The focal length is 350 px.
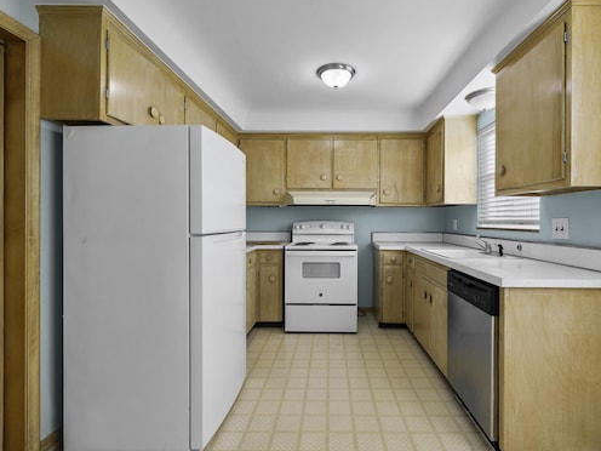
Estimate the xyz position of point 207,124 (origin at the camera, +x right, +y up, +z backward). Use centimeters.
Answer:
(-81, 90, -323)

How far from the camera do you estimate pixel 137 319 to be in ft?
5.90

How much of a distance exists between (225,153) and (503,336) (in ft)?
5.70

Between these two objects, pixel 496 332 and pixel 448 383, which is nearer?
pixel 496 332

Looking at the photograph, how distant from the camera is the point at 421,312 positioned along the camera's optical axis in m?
3.09

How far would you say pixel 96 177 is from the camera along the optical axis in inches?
71.3

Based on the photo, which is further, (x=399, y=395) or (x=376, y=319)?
(x=376, y=319)

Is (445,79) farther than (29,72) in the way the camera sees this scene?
Yes

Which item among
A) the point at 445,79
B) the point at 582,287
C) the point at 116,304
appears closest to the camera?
the point at 582,287

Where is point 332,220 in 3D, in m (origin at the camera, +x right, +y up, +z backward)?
(0.42, 0.07, -4.43)

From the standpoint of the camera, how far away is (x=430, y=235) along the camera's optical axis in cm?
430

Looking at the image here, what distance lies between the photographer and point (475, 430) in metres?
1.90

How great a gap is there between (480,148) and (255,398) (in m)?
2.97

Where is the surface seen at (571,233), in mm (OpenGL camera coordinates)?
(1592, -46, -1945)

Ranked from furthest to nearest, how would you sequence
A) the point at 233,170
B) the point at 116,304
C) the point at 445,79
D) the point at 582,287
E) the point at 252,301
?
the point at 252,301 > the point at 445,79 > the point at 233,170 > the point at 116,304 > the point at 582,287

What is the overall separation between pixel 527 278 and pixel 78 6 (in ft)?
8.23

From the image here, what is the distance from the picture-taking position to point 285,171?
4.15 m

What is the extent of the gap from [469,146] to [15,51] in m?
3.41

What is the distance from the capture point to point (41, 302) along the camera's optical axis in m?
1.84

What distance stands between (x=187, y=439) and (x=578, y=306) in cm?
198

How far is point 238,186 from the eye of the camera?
91.2 inches

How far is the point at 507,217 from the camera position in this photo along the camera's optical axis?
9.30 ft

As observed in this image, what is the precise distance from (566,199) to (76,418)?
2.91m
